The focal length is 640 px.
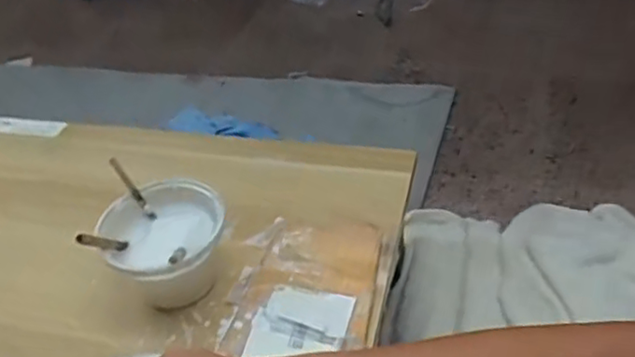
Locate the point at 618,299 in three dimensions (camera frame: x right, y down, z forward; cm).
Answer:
(33.6, 13.5, 71.9)

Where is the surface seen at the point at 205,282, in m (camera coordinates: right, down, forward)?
(-0.104, 0.097, 0.598)

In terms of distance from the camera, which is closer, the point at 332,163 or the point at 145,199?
the point at 145,199

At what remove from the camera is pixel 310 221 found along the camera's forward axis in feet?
2.12

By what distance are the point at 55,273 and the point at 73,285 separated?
0.095ft

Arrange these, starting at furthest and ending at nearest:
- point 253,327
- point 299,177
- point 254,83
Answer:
point 254,83 > point 299,177 > point 253,327

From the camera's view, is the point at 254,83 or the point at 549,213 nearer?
the point at 549,213

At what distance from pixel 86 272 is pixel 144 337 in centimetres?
10.3

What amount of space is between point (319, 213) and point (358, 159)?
3.71 inches

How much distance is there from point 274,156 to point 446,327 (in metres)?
0.27

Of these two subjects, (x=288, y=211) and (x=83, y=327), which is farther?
(x=288, y=211)

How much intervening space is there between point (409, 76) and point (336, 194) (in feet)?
4.82

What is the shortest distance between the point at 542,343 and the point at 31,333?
43.4 cm

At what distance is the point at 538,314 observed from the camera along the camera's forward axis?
0.70 m

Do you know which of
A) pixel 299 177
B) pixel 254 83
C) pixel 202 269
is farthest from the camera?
pixel 254 83

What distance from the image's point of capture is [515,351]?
0.41 metres

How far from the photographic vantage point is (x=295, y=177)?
713mm

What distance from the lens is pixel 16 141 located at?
796 millimetres

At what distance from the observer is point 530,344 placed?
411 millimetres

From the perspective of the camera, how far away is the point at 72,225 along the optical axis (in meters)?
0.67

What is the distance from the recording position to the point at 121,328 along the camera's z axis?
0.57 metres

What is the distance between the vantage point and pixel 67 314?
0.59 meters

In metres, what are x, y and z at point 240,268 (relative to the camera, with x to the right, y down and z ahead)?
(-0.073, 0.085, 0.606)
